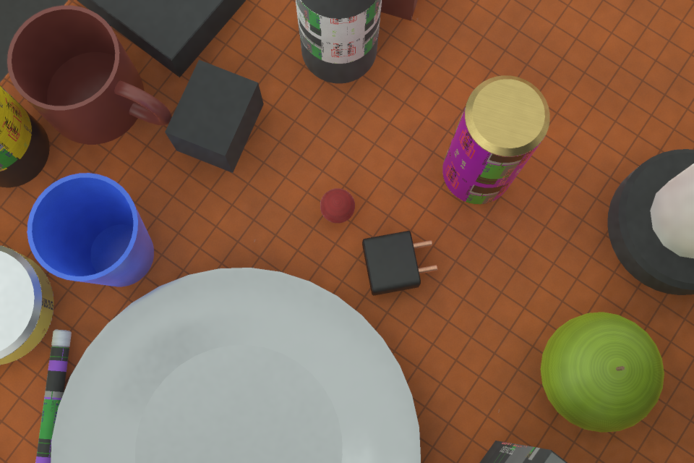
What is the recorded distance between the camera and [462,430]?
0.634 meters

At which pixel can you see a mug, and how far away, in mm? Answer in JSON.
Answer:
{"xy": [76, 70], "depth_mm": 685}

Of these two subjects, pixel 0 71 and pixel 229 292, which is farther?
pixel 0 71

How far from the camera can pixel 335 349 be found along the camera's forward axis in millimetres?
634

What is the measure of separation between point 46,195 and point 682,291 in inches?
17.58

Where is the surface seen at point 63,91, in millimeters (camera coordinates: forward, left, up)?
(681, 220, 109)

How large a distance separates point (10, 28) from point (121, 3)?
1.140m

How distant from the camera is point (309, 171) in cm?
67.3

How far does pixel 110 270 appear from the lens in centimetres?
55.6

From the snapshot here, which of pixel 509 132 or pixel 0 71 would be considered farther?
pixel 0 71

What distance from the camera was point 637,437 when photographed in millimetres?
633

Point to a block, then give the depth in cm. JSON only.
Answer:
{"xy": [215, 116], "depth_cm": 63.4}

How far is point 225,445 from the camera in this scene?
2.057 ft

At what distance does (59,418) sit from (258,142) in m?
0.248

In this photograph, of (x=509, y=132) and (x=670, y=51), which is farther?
(x=670, y=51)

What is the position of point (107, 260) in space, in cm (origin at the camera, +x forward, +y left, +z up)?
(65.4, 17.9, -2.2)

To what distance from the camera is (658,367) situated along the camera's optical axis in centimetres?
58.0

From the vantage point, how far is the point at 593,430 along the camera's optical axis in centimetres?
59.1

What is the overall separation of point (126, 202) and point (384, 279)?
190 millimetres
